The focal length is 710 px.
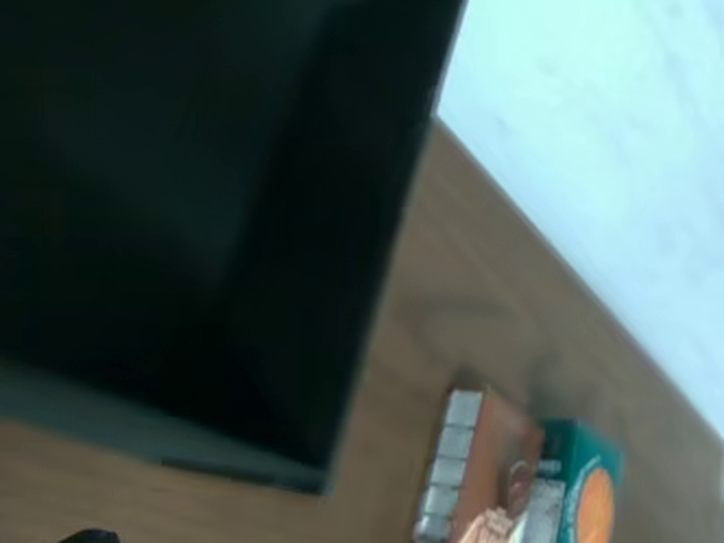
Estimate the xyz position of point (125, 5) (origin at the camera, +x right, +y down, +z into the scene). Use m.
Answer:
(-0.076, -0.087, 0.249)

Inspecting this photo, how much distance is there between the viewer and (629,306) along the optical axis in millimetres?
557

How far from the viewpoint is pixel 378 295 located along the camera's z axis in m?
0.22

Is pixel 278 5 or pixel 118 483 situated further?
pixel 278 5

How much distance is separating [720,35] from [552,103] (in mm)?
91

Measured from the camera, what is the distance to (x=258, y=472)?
7.53 inches

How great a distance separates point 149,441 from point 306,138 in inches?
5.21

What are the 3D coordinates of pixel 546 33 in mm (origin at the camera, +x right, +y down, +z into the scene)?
(88, -112, 334)

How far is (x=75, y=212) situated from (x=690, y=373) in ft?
1.95

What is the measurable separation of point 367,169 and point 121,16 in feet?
0.31

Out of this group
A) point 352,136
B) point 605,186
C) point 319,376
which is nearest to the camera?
point 319,376

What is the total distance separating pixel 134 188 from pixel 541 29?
20.0 cm

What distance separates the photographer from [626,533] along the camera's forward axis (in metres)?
0.58

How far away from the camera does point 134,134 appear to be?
0.814ft

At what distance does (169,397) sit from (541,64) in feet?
0.78

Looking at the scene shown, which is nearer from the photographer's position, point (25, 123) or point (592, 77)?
point (25, 123)

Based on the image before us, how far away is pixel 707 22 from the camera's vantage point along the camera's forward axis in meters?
0.30

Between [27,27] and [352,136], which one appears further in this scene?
[352,136]

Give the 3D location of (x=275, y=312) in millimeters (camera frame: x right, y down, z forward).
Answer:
(-28, 14, 240)

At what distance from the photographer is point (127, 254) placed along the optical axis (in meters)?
0.24

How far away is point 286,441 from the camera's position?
20.8cm

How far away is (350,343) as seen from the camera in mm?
210

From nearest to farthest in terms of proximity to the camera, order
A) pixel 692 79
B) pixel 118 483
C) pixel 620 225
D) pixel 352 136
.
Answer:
1. pixel 118 483
2. pixel 352 136
3. pixel 692 79
4. pixel 620 225
